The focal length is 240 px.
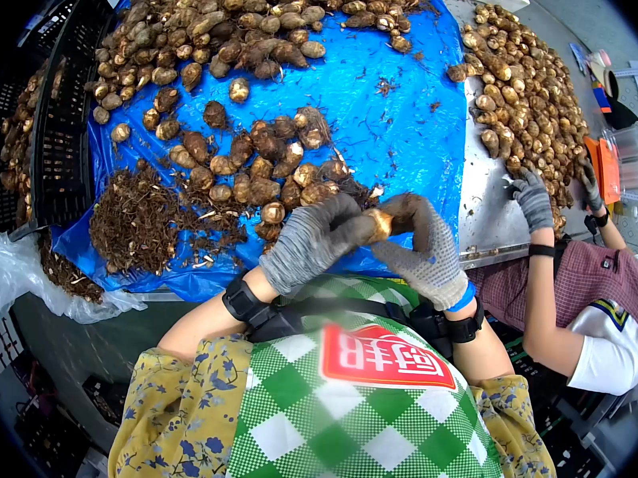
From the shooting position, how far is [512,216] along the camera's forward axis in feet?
1.538

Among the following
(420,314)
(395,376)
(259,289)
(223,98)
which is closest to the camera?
(395,376)

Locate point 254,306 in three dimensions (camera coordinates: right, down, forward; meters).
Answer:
(-0.069, 0.071, 0.245)

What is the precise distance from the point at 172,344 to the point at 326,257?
21.4 cm

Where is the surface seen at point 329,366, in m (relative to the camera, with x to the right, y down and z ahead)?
(0.008, 0.104, 0.181)

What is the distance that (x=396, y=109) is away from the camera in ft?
1.319

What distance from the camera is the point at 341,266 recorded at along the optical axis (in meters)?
0.424

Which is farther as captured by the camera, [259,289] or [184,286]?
[184,286]

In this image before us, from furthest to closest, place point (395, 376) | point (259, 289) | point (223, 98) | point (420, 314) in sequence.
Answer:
point (223, 98), point (420, 314), point (259, 289), point (395, 376)

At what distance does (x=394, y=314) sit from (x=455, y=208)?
0.292 meters

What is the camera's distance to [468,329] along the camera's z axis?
9.32 inches

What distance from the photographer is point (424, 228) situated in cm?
23.1

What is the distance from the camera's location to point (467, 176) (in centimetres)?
43.8

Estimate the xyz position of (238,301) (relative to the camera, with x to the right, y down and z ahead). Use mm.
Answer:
(-85, 65, 241)

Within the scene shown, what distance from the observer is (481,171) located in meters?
0.436

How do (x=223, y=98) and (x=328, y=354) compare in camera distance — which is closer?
(x=328, y=354)

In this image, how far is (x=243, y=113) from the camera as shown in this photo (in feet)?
1.274

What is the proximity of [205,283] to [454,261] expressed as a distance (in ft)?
1.313

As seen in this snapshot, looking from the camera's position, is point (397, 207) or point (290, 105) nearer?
point (397, 207)

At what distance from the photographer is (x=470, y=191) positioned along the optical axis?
443 mm

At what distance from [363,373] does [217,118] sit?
421mm

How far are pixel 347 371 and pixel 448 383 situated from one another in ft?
0.305

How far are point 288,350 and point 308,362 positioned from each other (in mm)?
22
